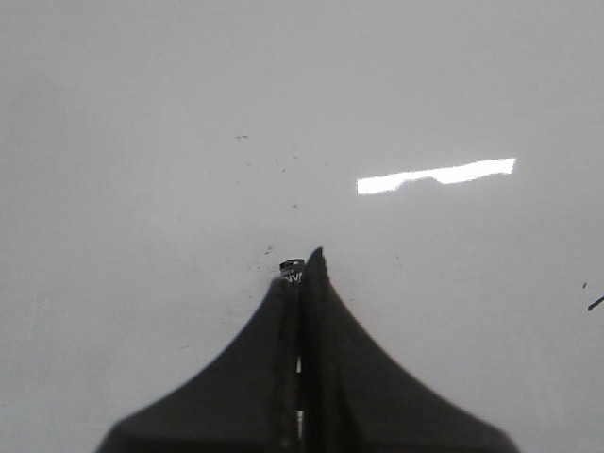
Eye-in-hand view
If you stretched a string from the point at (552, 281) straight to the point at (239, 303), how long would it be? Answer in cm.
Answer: The point at (239, 303) lies at a distance from the point at (552, 281) of about 24.3 cm.
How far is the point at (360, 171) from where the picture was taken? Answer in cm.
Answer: From the lens, the point at (360, 171) is about 36.4 cm away.
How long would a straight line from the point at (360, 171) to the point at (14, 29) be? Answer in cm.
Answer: The vector from the point at (360, 171) to the point at (14, 29) has a length of 30.5 cm.
